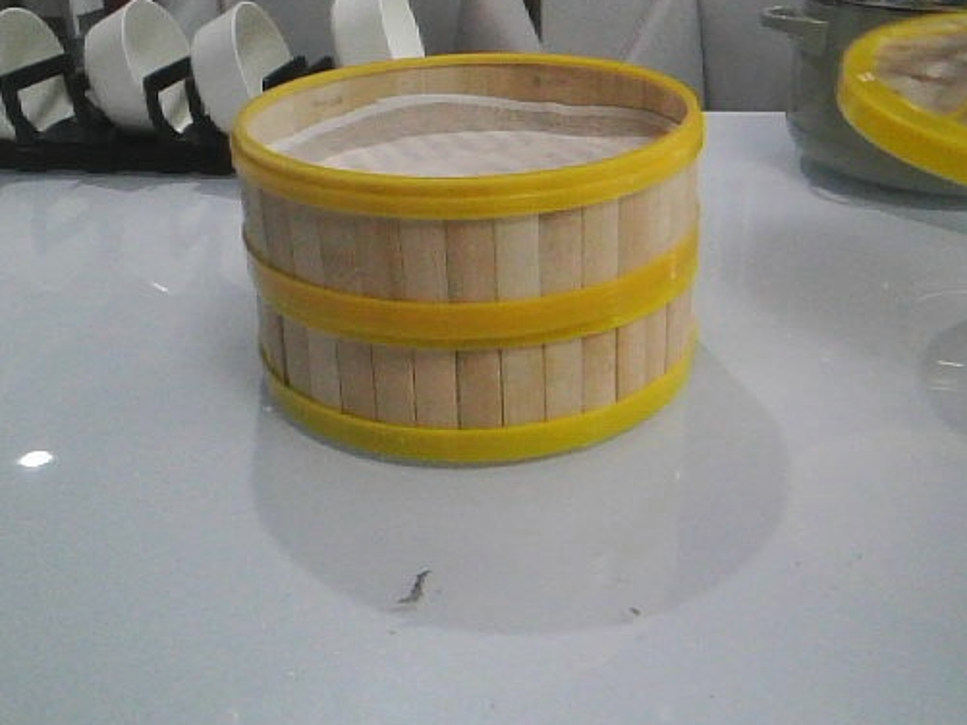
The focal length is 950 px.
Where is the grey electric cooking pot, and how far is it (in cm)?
(821, 126), 71.6 cm
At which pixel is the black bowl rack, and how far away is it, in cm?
(51, 120), 85.1 cm
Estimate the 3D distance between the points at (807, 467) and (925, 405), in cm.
8.3
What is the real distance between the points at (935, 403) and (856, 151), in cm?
29.3
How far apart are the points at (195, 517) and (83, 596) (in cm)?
5.1
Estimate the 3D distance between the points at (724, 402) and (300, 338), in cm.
19.9
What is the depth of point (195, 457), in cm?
41.3
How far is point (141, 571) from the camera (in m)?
0.35
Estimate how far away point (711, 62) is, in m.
1.08
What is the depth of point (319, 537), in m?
0.37
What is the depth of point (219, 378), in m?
0.47
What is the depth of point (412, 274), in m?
0.37
